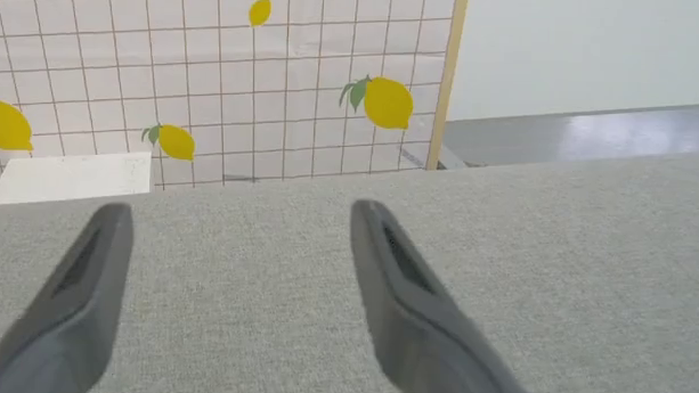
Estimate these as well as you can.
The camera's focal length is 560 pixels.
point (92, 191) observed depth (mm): 725
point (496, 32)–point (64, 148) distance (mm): 808
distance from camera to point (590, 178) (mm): 411
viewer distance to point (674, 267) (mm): 313
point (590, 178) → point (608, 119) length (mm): 1014
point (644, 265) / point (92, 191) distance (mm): 649
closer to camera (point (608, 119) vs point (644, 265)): point (644, 265)
